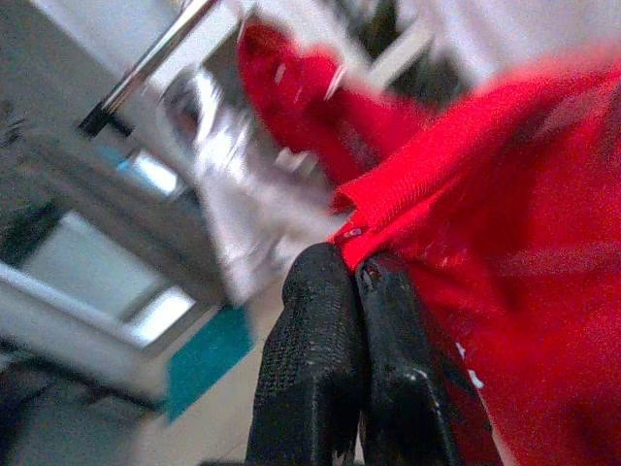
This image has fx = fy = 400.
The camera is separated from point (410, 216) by 3.3 inches.
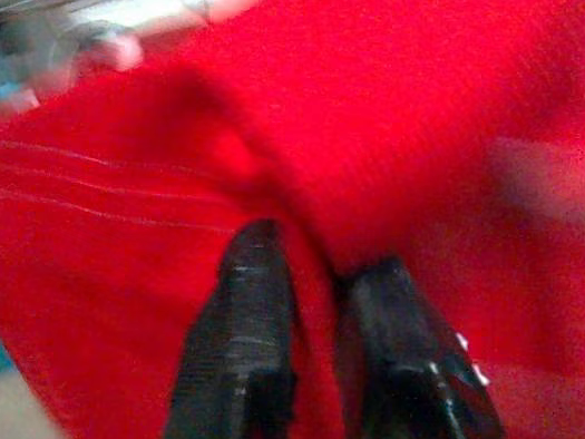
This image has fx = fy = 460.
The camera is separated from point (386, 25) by 2.9 inches.
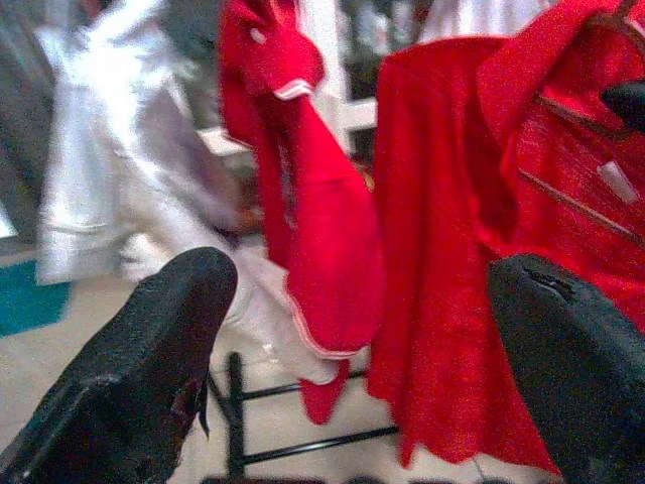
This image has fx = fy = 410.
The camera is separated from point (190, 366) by 2.9 inches.
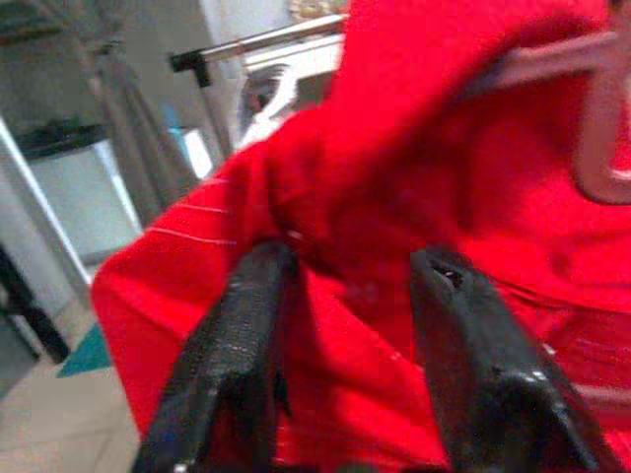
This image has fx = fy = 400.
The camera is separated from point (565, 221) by 4.0 inches.
